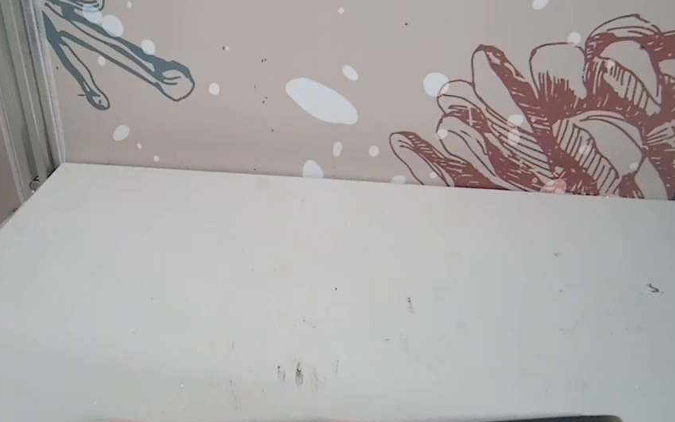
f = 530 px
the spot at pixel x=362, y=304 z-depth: 33 cm
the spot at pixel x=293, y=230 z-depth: 40 cm
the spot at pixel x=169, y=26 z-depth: 45 cm
